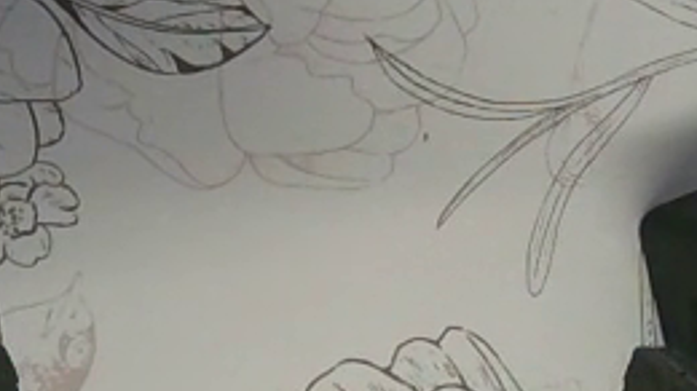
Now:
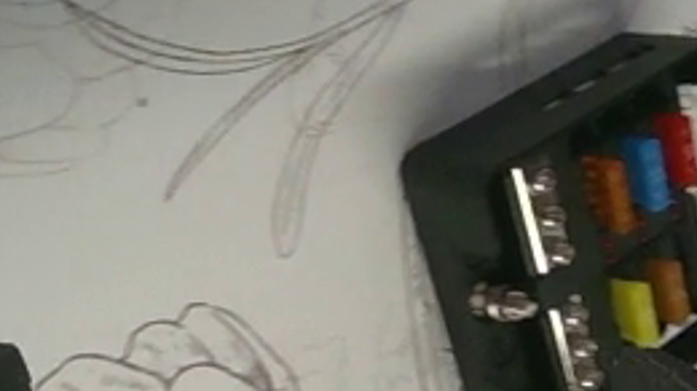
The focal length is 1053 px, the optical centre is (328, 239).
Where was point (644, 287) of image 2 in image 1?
out of view
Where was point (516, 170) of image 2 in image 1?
out of view
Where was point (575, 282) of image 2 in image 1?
out of view
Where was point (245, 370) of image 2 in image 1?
out of view
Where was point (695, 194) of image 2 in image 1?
out of view
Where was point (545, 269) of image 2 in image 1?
out of view
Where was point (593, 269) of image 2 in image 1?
out of view
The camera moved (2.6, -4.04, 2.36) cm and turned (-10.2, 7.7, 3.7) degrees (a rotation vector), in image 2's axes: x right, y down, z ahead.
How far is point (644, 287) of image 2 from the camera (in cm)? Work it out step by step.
In image 1: out of view, so can't triangulate
Estimated depth ≈ 26.9 cm
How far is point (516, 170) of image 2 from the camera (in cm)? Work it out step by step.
In image 1: out of view, so can't triangulate
Estimated depth ≈ 24.7 cm
